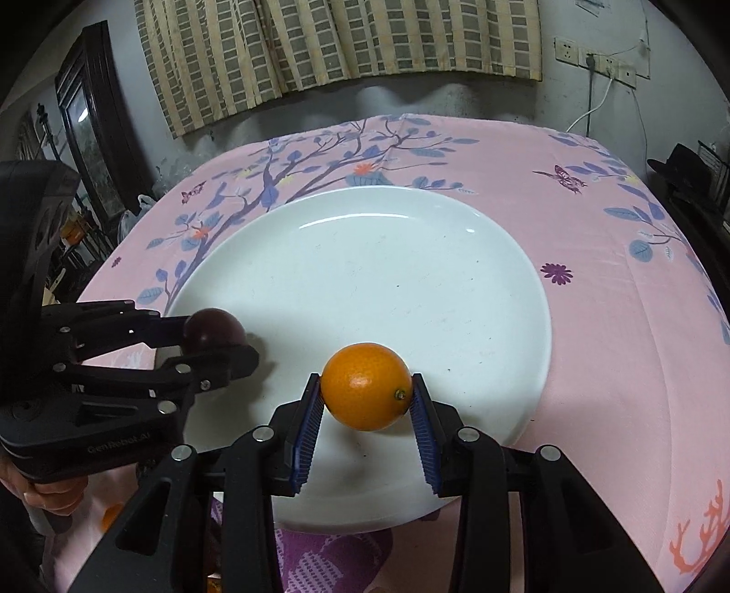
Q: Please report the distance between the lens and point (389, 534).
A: 10.1 centimetres
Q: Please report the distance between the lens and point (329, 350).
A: 17.2 centimetres
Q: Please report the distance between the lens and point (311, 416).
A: 9.0 centimetres
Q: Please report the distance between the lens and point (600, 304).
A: 14.9 centimetres
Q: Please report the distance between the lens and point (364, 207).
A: 23.7 centimetres
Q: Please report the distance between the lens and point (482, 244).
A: 18.3 centimetres
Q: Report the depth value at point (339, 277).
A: 21.1 centimetres
